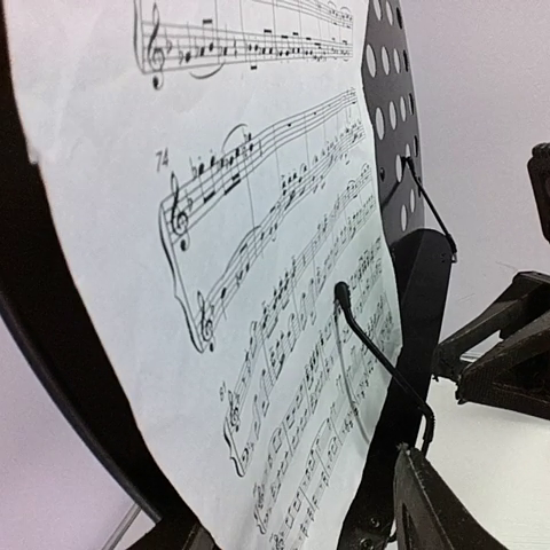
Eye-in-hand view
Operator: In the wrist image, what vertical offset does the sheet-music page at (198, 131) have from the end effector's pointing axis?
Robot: Up by 8.2cm
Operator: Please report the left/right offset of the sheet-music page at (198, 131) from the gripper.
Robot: Left by 2.3cm
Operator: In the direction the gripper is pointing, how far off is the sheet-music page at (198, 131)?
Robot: 1.4cm
